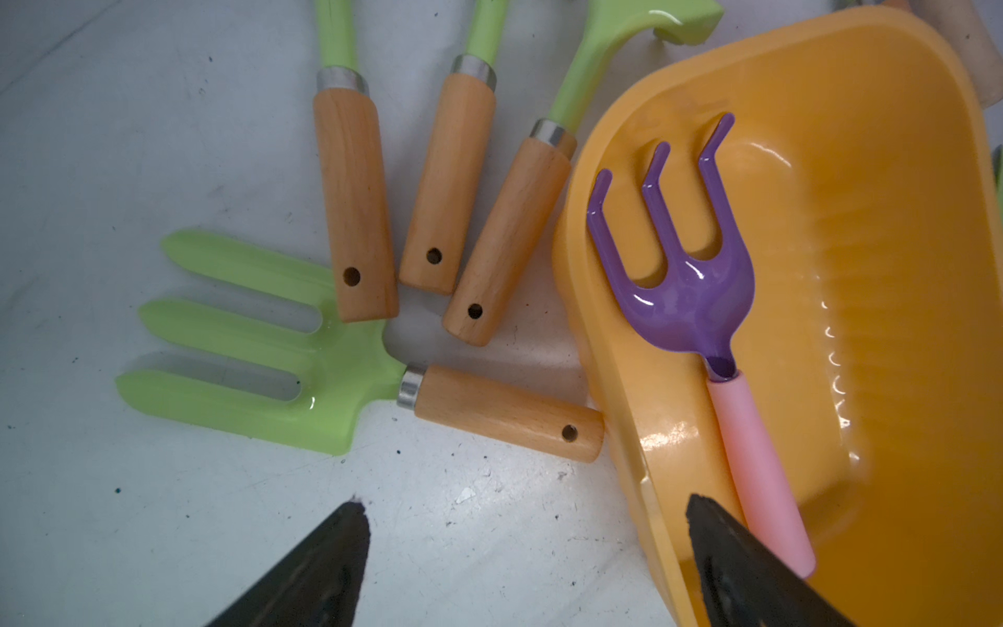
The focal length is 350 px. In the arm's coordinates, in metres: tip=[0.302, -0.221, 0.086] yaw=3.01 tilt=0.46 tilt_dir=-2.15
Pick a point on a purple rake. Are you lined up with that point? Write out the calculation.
Purple rake: at (683, 292)
Going straight down, the gripper lands at: (488, 436)
Offset right in the picture ≈ 0.094 m
Offset up in the picture ≈ 0.055 m
Picture right, in the arm's axes = (cos(yaw), sin(yaw)) = (cos(3.01), sin(3.01)) = (-0.991, 0.131)
Picture up, in the arm's axes = (-sin(yaw), cos(yaw)) = (-0.131, -0.991)
Move = offset right · picture right + offset up · picture up = 0.094 · (-0.991, 0.131) + 0.055 · (-0.131, -0.991) = (-0.100, -0.042) m
New position = tip + move = (0.302, -0.221) + (-0.100, -0.042) = (0.202, -0.263) m
Length of the move = √((-0.100)² + (-0.042)²) = 0.108 m
Lined up (within 0.02 m)? 0.108 ≥ 0.02, so no
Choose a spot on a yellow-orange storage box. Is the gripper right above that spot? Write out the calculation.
Yellow-orange storage box: at (867, 217)
Going straight down, the gripper lands at: (488, 436)
Offset right in the picture ≈ 0.173 m
Offset up in the picture ≈ 0.086 m
Picture right, in the arm's axes = (cos(yaw), sin(yaw)) = (cos(3.01), sin(3.01)) = (-0.991, 0.131)
Picture up, in the arm's axes = (-sin(yaw), cos(yaw)) = (-0.131, -0.991)
Move = offset right · picture right + offset up · picture up = 0.173 · (-0.991, 0.131) + 0.086 · (-0.131, -0.991) = (-0.183, -0.063) m
New position = tip + move = (0.302, -0.221) + (-0.183, -0.063) = (0.119, -0.284) m
Length of the move = √((-0.183)² + (-0.063)²) = 0.194 m
Lined up (within 0.02 m)? 0.194 ≥ 0.02, so no
